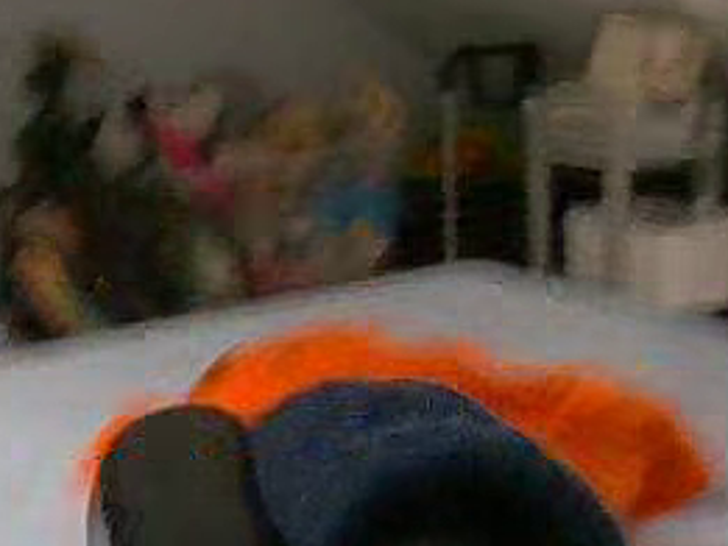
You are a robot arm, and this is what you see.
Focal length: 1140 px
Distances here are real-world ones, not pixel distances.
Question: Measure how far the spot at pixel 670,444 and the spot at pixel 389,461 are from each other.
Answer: roughly 42.5 centimeters

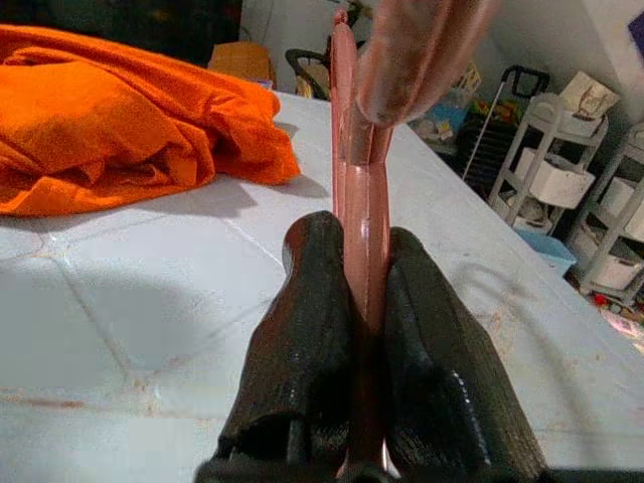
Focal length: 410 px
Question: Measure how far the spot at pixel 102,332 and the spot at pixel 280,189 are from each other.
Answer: roughly 20.2 centimeters

